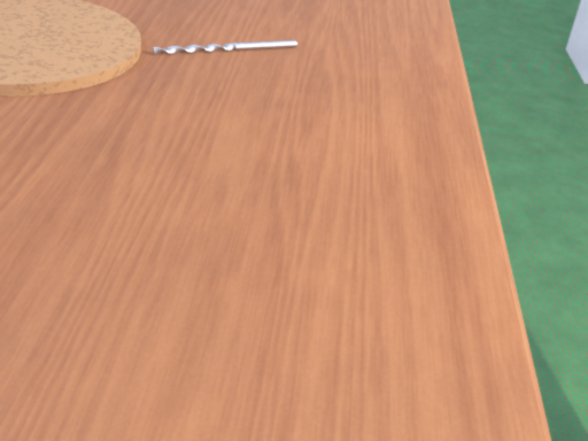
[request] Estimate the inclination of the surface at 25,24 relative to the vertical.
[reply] 90 deg
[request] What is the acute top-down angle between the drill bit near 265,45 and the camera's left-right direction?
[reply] 25 deg
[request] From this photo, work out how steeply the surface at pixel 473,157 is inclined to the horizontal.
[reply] 0 deg
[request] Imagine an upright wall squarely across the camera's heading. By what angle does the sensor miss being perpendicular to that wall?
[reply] 58 deg
